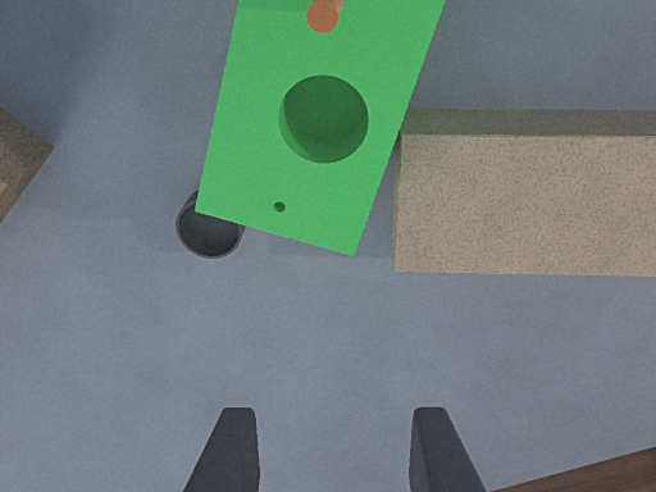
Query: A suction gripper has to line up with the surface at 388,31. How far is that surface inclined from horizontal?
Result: 0 deg.
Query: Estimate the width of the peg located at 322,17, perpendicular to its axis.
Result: 10 mm.
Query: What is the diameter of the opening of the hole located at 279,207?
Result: 5 mm.
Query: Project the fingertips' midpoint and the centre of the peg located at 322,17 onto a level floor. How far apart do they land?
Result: 54 mm.
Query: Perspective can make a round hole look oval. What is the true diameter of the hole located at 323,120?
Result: 37 mm.
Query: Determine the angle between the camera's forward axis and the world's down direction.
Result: 28 deg.
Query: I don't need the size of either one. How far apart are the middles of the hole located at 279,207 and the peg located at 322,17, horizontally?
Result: 89 mm.
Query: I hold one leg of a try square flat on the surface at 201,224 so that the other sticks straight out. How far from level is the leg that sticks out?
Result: 90 deg.
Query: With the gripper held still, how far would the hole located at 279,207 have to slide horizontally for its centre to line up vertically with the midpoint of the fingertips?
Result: 47 mm.
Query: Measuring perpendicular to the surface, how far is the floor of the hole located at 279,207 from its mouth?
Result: 4 mm.
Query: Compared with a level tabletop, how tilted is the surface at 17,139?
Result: 90 deg.
